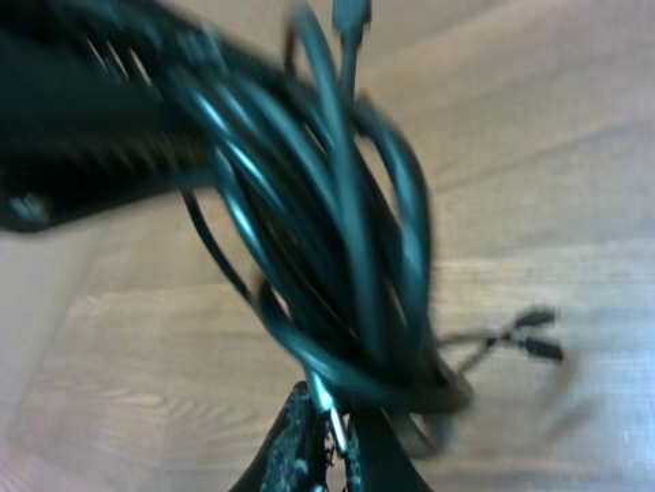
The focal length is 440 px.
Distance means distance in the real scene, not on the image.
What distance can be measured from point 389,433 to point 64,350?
95.5 cm

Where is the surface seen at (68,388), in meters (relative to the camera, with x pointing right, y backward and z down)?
(-0.444, -0.777, 0.245)

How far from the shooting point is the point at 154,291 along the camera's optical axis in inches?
29.54

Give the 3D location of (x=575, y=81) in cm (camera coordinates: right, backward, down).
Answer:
(24.9, -43.1, -16.5)

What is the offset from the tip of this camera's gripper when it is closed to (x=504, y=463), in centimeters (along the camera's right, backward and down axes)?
(12.4, -22.0, 12.3)

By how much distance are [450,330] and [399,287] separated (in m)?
0.33

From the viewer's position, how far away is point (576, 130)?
1.326 feet

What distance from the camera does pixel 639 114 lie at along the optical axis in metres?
0.37

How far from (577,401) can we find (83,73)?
1.130 feet

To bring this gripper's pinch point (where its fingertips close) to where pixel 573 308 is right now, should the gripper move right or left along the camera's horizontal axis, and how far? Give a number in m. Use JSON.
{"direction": "right", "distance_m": 0.187}

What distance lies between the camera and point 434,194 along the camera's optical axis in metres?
0.48

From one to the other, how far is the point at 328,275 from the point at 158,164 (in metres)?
0.05

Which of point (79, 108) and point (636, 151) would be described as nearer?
point (79, 108)

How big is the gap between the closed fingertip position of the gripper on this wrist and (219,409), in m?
0.47

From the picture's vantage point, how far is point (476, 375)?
357 mm

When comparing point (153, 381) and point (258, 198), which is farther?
point (153, 381)

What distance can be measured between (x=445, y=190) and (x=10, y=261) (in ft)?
2.83

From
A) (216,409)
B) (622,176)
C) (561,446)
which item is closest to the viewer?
(561,446)

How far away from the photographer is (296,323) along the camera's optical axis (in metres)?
0.09

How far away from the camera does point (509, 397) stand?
33.4 centimetres

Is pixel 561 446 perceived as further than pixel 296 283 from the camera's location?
Yes

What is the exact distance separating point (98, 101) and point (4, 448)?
1.00 meters

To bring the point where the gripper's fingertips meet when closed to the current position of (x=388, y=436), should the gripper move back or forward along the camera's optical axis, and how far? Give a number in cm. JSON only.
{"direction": "back", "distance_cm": 2.5}

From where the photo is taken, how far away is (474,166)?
0.46m

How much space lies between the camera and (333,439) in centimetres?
7.2

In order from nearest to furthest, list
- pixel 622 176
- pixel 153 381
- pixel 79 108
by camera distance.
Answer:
pixel 79 108 < pixel 622 176 < pixel 153 381

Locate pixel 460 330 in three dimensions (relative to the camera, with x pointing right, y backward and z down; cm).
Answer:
(11.7, -38.4, 7.3)
